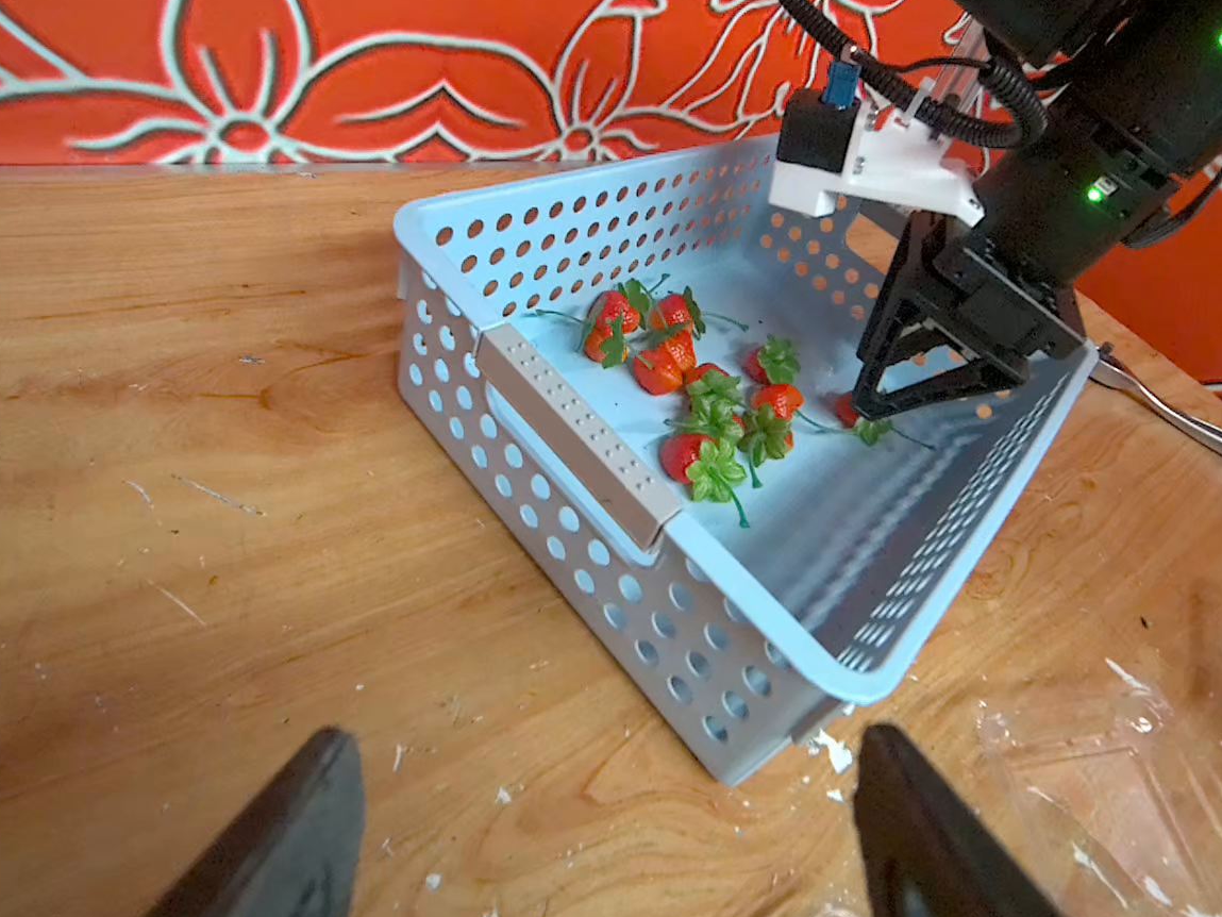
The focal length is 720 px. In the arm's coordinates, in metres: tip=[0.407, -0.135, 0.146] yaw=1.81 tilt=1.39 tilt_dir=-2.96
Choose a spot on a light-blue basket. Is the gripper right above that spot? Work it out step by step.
Light-blue basket: pixel (763, 626)
Spot straight below the gripper: below the picture
Offset right in the picture: about 0.055 m
Offset up in the picture: about 0.059 m
Picture right, in the arm's axes = (cos(yaw), sin(yaw)) = (cos(1.81), sin(1.81)) = (-0.237, 0.972)
Picture up, in the arm's axes = (-sin(yaw), cos(yaw)) = (-0.972, -0.237)
Move = offset right * picture right + offset up * picture up = 0.055 * (-0.237, 0.972) + 0.059 * (-0.972, -0.237) = (-0.070, 0.039) m
Target = tip + move = (0.407, -0.135) + (-0.070, 0.039) = (0.337, -0.096) m
Distance to move = sqrt((-0.070)^2 + 0.039^2) = 0.080 m
Lined up (within 0.02 m)? 0.080 >= 0.02, so no
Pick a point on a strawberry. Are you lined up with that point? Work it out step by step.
Strawberry: pixel (770, 364)
Spot straight below the gripper: below the picture
Offset right in the picture: about 0.122 m
Offset up in the picture: about 0.251 m
Picture right, in the arm's axes = (cos(yaw), sin(yaw)) = (cos(1.81), sin(1.81)) = (-0.237, 0.972)
Picture up, in the arm's axes = (-sin(yaw), cos(yaw)) = (-0.972, -0.237)
Move = offset right * picture right + offset up * picture up = 0.122 * (-0.237, 0.972) + 0.251 * (-0.972, -0.237) = (-0.273, 0.059) m
Target = tip + move = (0.407, -0.135) + (-0.273, 0.059) = (0.134, -0.076) m
Distance to move = sqrt((-0.273)^2 + 0.059^2) = 0.279 m
Lined up (within 0.02 m)? 0.279 >= 0.02, so no
